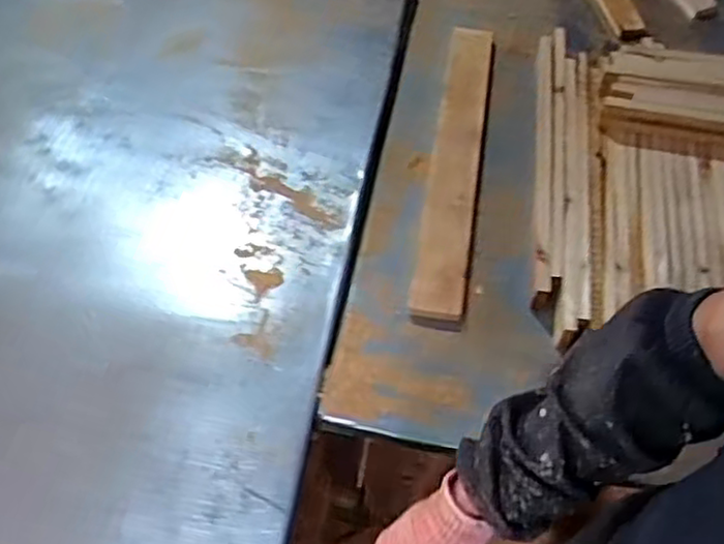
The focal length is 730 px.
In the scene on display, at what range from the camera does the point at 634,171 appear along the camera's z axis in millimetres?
1040

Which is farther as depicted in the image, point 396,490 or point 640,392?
point 396,490

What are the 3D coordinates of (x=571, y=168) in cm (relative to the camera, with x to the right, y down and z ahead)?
(30.2, -15.0, 105.1)

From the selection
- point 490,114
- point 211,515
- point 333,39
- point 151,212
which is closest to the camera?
point 211,515

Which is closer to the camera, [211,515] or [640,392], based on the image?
[640,392]

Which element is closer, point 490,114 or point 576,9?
point 490,114

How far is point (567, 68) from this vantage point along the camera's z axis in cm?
117.3

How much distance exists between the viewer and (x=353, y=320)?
37.19 inches

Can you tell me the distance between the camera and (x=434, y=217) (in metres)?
1.03

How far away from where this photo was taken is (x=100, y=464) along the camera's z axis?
0.83 metres

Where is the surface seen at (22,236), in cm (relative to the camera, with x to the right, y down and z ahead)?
(-47.1, -4.9, 101.1)

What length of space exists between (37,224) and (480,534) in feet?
2.47

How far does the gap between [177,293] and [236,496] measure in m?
0.28

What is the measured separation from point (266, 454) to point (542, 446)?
37.6 centimetres

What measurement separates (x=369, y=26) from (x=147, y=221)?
0.56 metres

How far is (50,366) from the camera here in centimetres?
88.9

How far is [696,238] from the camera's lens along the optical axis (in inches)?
38.25

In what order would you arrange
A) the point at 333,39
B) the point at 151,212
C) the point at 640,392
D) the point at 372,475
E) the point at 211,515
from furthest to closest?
the point at 372,475 → the point at 333,39 → the point at 151,212 → the point at 211,515 → the point at 640,392

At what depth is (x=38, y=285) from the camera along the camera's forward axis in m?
0.95

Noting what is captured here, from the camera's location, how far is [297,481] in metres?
0.83

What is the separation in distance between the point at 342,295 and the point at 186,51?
0.53 m

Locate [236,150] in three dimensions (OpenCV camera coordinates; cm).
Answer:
(-18.9, -18.2, 109.4)

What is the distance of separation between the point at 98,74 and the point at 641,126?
847 millimetres
